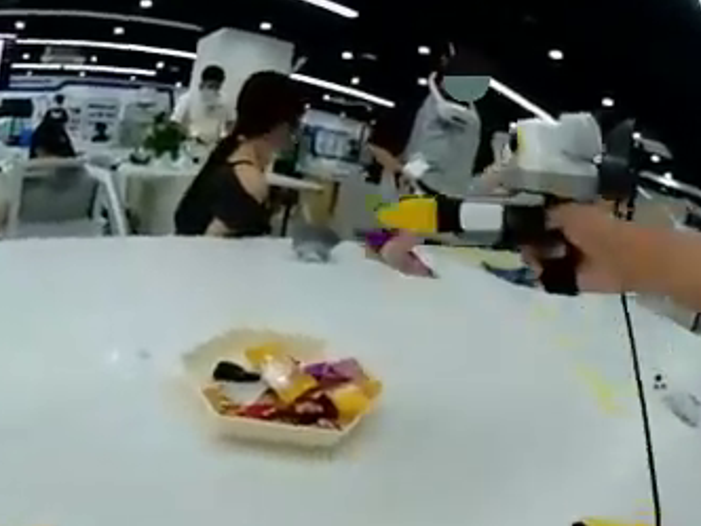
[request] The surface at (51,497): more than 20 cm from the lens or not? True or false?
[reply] True.
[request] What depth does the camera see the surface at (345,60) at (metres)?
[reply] 5.436 m.
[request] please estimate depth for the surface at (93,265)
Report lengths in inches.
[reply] 29.2 in.
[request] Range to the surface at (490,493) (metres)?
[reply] 0.362 m.
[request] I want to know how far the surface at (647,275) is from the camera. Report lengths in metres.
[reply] 0.300 m.
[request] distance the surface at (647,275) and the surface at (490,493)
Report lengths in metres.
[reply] 0.238 m.
